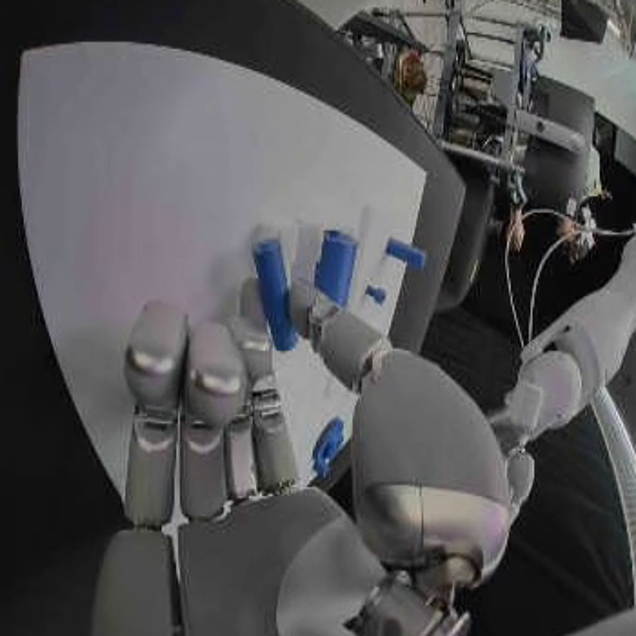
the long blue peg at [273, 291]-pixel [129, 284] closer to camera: pixel [129, 284]
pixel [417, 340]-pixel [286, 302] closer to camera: pixel [286, 302]
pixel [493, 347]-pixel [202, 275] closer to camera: pixel [202, 275]
